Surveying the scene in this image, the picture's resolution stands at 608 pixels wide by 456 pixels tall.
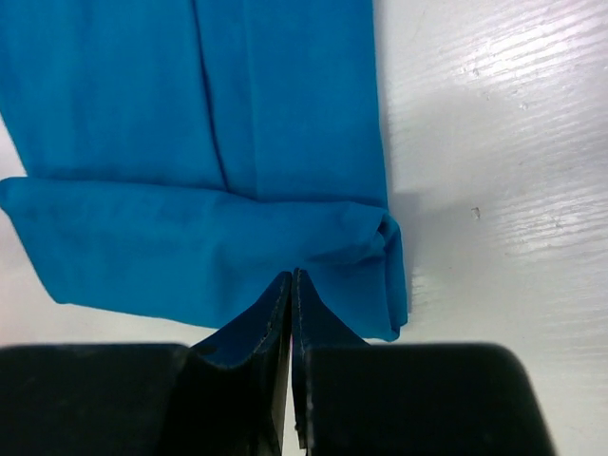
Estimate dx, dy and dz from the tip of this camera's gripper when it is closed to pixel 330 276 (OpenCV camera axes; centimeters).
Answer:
(1.6, 0.2, 2.7)

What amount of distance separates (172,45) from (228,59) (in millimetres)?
30

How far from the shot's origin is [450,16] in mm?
141

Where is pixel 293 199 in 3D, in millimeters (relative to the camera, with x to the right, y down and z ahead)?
(-6, -15, 184)

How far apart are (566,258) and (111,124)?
232mm

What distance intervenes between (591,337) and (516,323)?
2.8 cm

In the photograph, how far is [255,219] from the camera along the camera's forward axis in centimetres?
17.7

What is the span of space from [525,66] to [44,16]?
0.778 feet

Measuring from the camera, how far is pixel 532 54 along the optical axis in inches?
5.34

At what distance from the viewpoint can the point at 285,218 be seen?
0.172 metres

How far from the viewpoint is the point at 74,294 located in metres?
0.251

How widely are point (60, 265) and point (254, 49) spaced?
189mm

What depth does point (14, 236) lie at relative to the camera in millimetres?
278

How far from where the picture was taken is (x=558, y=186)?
144 millimetres

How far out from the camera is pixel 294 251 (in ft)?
0.558

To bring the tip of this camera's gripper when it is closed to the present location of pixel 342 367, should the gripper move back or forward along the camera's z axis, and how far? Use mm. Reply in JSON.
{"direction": "back", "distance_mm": 116}

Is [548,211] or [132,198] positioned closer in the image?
[548,211]

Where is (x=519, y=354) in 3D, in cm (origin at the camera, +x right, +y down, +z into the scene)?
(9.6, 5.6, 16.8)

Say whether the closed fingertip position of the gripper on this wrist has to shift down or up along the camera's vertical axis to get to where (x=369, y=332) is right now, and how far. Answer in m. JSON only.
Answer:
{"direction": "down", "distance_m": 0.029}

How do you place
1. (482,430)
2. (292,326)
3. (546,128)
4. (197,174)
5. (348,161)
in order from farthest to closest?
(197,174) > (348,161) > (546,128) > (292,326) > (482,430)

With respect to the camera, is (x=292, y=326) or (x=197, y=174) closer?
(x=292, y=326)

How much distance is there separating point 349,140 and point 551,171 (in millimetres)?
81

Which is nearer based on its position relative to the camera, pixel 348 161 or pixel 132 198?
pixel 348 161

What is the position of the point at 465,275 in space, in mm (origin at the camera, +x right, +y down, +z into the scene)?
(71, 20, 167)

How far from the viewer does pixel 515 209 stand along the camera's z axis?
152 mm

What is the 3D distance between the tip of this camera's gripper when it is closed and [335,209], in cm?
3.7

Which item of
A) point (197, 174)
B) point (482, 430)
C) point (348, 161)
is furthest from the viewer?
point (197, 174)
